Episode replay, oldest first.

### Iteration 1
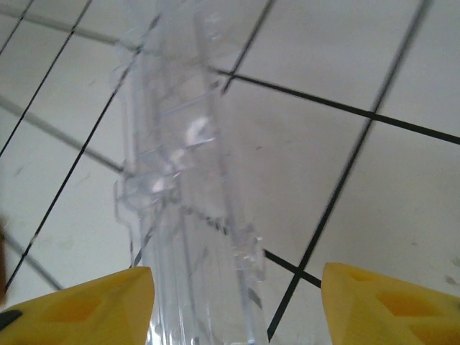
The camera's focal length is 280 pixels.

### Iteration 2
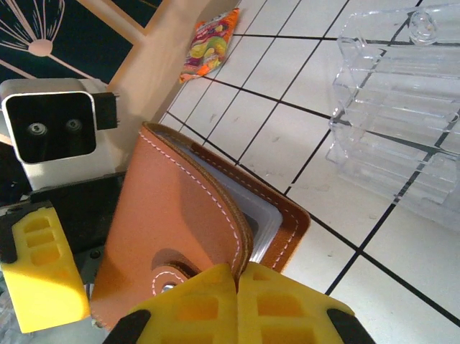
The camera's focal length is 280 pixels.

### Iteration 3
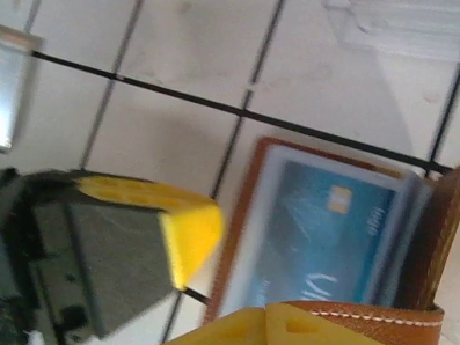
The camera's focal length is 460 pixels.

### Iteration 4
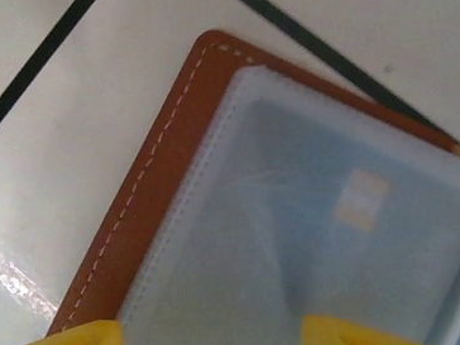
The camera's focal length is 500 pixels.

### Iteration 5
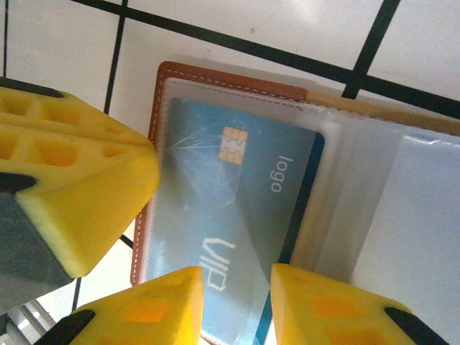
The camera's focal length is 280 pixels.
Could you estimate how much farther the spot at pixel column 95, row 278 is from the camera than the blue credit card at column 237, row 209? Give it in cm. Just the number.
6.4
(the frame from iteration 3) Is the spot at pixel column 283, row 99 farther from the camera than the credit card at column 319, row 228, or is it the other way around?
spot at pixel column 283, row 99
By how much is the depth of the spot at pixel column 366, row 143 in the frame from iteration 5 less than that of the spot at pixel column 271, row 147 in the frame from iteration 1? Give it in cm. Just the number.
10.9
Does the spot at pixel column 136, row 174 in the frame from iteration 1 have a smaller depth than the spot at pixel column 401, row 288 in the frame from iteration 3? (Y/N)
N.
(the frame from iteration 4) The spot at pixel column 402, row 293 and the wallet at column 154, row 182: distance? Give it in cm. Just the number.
5.4
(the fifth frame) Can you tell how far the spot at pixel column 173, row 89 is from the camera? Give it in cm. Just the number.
10.5
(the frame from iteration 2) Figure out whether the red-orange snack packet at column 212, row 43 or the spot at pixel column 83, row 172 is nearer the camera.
spot at pixel column 83, row 172
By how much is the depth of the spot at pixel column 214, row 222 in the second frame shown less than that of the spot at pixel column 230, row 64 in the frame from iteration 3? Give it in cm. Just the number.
16.1
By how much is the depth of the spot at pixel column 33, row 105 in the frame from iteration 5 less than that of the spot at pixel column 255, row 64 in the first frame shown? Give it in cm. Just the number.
11.8
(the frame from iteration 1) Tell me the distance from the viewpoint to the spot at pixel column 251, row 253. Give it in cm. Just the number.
16.8
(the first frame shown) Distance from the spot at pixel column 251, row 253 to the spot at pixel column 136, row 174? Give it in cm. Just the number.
10.5
